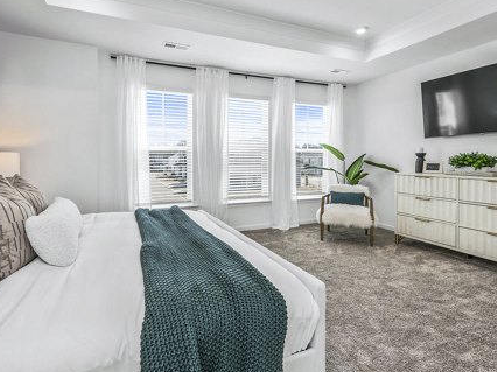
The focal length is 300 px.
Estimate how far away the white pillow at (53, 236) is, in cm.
152.1
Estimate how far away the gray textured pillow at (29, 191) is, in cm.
198.5
